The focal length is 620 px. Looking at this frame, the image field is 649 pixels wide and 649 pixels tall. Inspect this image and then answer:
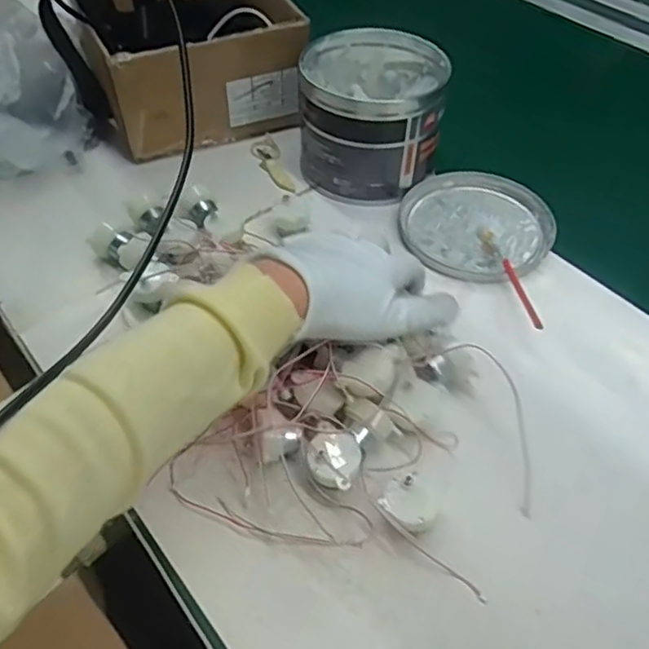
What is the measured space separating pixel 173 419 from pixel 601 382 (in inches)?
11.39

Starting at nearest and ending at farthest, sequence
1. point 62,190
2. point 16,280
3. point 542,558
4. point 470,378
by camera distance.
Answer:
1. point 542,558
2. point 470,378
3. point 16,280
4. point 62,190

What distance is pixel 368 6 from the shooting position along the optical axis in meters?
1.11

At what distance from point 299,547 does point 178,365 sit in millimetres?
132

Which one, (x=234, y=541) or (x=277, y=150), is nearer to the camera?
(x=234, y=541)

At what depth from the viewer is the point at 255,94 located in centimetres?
58.6

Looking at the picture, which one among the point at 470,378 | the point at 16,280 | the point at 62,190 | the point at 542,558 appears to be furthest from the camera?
the point at 62,190

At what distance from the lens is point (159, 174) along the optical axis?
0.58 m

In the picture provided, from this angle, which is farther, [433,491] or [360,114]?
[360,114]

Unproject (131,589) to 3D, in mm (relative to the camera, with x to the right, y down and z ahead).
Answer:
(-140, 192, 449)

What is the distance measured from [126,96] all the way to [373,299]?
0.31 m

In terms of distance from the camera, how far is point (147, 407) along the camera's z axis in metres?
0.29

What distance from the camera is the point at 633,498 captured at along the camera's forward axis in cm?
37.4

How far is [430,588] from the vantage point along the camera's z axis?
1.114ft

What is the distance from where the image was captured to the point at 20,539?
0.26 metres

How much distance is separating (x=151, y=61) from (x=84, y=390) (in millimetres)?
355

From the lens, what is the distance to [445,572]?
0.35 meters

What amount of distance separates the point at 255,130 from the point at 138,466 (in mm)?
414

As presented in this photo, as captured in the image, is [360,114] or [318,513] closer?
[318,513]

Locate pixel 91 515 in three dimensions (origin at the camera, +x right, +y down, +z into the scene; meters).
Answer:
(-0.106, 0.087, 0.281)

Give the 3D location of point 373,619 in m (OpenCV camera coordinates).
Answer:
(0.026, 0.157, 0.330)

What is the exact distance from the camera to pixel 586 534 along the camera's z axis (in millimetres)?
360

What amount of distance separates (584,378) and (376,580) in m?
0.20
